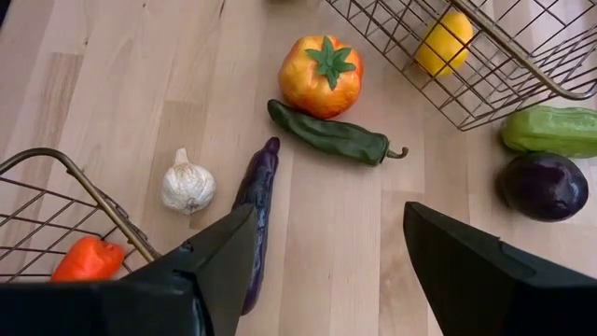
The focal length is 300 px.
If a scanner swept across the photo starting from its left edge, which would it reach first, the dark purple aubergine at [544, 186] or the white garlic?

The white garlic.

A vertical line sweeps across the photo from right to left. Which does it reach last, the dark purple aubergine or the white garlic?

The white garlic.

